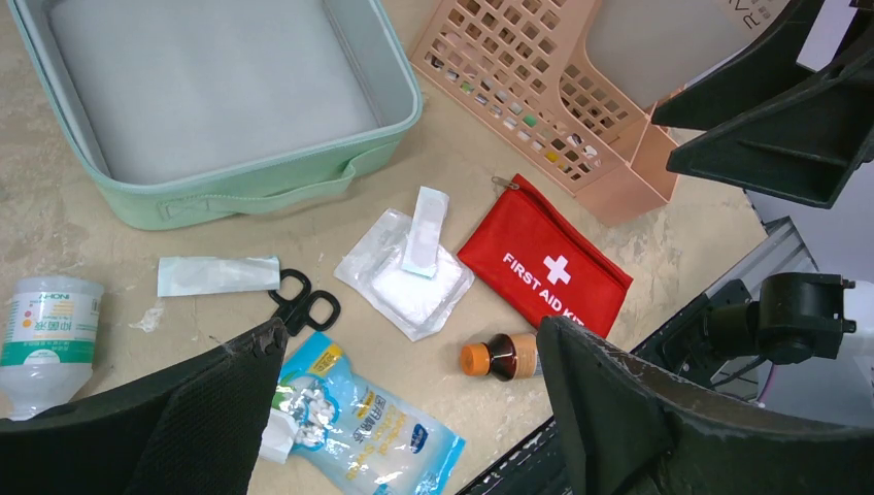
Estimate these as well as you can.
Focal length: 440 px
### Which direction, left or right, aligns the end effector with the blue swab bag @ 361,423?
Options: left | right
left

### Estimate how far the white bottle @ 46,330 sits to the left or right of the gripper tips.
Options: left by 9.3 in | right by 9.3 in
left by 9.3 in

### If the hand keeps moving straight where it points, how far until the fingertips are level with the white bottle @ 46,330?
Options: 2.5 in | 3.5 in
2.5 in

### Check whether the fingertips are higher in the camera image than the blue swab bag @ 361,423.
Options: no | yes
yes

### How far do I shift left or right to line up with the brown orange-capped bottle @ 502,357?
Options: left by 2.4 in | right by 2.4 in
right by 2.4 in

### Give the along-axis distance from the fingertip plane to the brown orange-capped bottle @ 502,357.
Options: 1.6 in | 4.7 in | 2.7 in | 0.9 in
4.7 in

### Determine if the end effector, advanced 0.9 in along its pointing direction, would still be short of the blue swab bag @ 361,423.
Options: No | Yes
Yes

